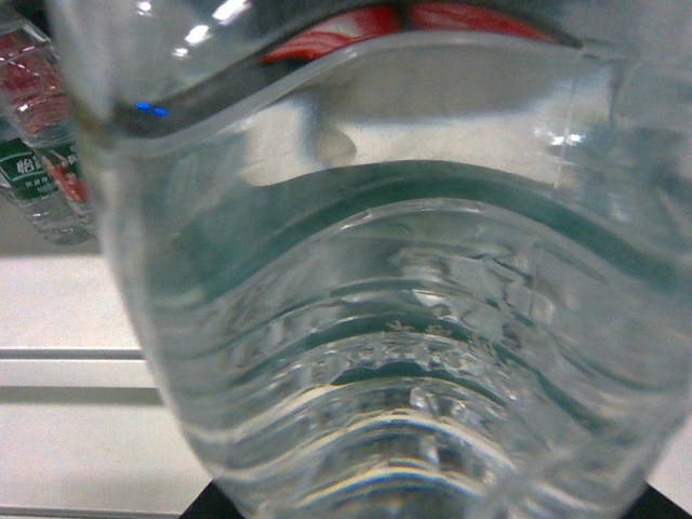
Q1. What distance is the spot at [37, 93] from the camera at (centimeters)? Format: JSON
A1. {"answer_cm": 30.3}

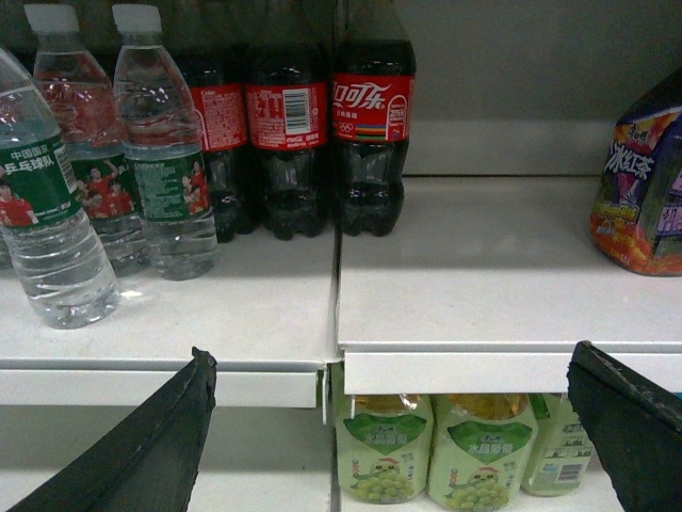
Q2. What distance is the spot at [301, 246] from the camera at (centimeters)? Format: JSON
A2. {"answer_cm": 44.6}

